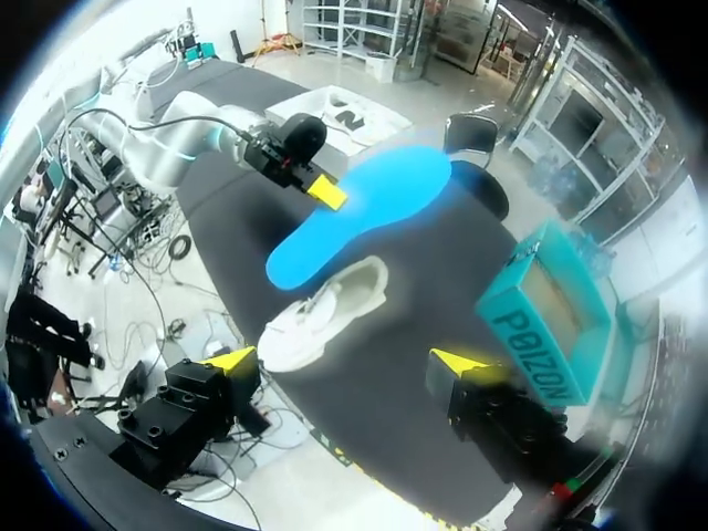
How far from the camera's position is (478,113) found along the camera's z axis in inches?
90.55

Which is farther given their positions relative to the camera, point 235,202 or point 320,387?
point 235,202

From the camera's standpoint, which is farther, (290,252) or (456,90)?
(456,90)

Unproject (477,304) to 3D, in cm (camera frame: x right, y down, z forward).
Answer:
(30.0, 8.3, 47.3)

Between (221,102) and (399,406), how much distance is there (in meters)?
1.354

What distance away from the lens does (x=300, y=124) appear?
265mm

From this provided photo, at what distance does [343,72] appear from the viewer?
8.241 feet

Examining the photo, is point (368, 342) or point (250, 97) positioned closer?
point (368, 342)

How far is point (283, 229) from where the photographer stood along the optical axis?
53.4cm

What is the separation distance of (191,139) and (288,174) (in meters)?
0.220

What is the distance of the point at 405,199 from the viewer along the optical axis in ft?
0.781

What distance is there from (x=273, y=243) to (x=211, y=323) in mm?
874

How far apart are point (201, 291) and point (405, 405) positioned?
1.313 m

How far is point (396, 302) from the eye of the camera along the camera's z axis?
0.479 meters

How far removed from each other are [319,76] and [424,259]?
10.867 ft

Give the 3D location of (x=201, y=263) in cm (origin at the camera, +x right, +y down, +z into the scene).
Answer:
(-93.1, -3.0, 130.2)

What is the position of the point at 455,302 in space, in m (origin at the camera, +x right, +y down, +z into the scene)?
(0.245, 0.077, 0.484)

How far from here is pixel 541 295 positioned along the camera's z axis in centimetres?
48.9

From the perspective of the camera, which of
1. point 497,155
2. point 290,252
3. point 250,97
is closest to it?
point 290,252

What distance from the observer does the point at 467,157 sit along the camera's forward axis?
69.14 inches

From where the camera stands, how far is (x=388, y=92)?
2279mm

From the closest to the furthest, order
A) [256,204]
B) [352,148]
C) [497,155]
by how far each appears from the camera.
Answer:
1. [256,204]
2. [352,148]
3. [497,155]

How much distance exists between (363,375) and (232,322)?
952 mm
